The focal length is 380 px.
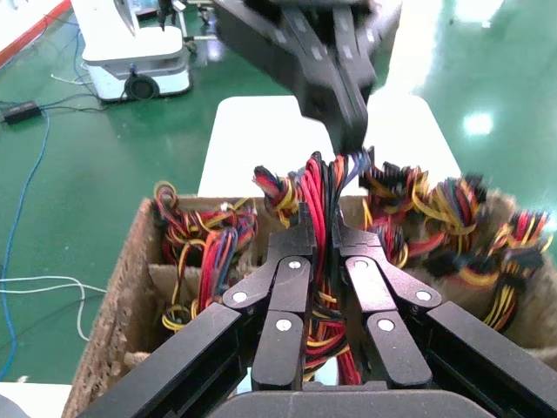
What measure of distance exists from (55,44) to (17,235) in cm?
217.6

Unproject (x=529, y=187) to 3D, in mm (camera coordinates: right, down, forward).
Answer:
(1299, -110, 1899)

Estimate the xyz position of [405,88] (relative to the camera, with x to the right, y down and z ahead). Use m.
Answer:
(0.874, -0.831, 2.585)

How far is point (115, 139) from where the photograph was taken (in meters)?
2.254

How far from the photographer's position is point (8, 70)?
2.884 metres

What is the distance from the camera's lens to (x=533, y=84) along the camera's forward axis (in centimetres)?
258.8

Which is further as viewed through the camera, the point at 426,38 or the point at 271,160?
the point at 426,38

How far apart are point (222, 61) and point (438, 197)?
2.816 meters

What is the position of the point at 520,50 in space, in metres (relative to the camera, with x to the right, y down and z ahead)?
(1.942, -1.266, 2.948)

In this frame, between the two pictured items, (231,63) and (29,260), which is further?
(231,63)

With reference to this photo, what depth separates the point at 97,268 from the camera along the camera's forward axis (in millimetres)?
1621

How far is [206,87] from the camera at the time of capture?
2.638 metres

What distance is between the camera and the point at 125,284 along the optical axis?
340mm

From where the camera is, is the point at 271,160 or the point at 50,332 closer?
the point at 271,160

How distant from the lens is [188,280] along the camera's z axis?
362 mm

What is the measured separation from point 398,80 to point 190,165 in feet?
5.247

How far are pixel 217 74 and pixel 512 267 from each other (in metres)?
2.704

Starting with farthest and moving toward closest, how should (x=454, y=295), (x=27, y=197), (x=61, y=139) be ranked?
(x=61, y=139) > (x=27, y=197) > (x=454, y=295)

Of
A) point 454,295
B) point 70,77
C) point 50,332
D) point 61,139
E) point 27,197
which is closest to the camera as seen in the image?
point 454,295

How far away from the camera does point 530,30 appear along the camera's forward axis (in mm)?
3197

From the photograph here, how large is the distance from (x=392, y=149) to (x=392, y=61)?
2.246 meters

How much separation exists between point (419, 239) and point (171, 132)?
6.906 feet

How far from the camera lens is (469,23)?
130.37 inches
